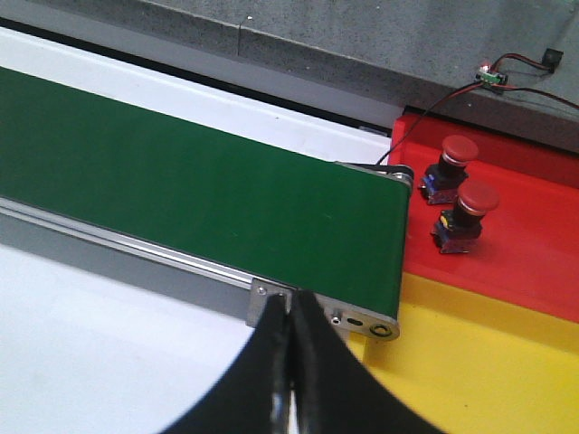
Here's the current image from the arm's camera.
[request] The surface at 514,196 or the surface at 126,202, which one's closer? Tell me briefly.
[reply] Looks like the surface at 126,202.
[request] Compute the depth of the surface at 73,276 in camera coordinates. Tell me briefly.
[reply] That's 38.8cm.
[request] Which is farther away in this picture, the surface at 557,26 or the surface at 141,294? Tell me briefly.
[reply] Probably the surface at 557,26.
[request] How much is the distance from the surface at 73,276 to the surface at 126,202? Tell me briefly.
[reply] About 8.8cm, straight-line.
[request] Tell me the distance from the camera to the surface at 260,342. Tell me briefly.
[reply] About 8.7cm from the camera.
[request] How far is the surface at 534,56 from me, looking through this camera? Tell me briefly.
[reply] Maybe 60.2cm.
